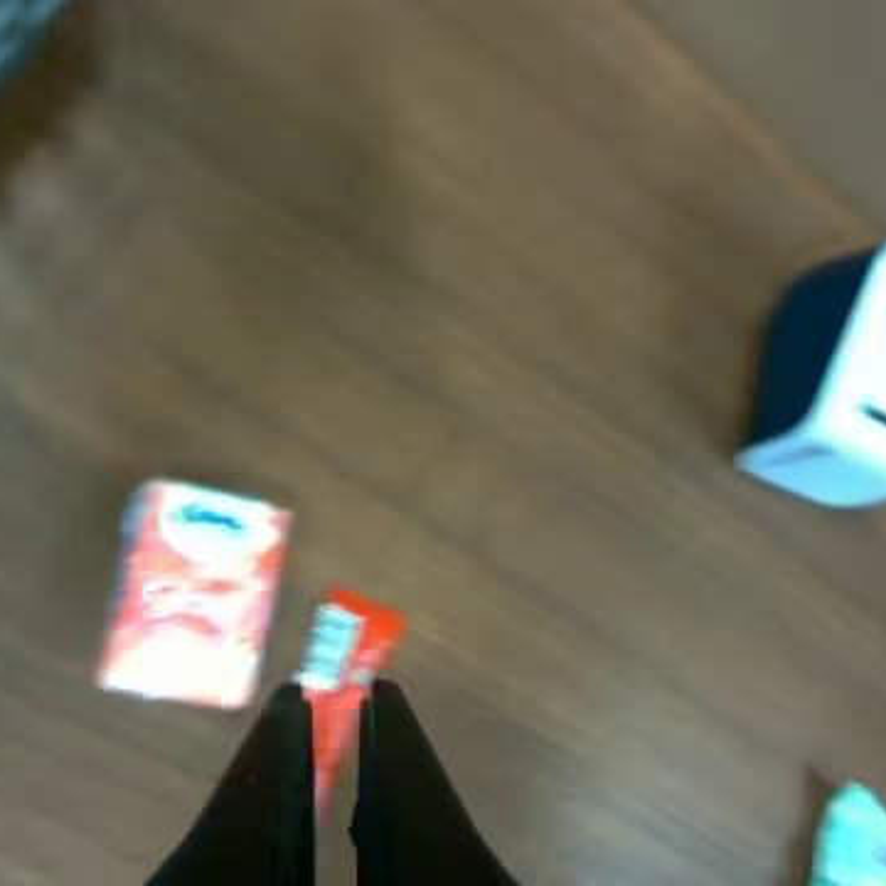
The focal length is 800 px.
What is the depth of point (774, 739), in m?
0.411
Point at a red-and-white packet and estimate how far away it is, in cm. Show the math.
Pixel: (205, 532)
Edges: (175, 697), (213, 492)
Apparent size = √((213 - 175)² + (697 - 492)²) = 208 px
Real size ≈ 7.4 cm
Distance from the camera = focal length · real size / apparent size = 800 · 7.4 / 208 = 28.5 cm
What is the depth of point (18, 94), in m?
0.321
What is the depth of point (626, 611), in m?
0.389
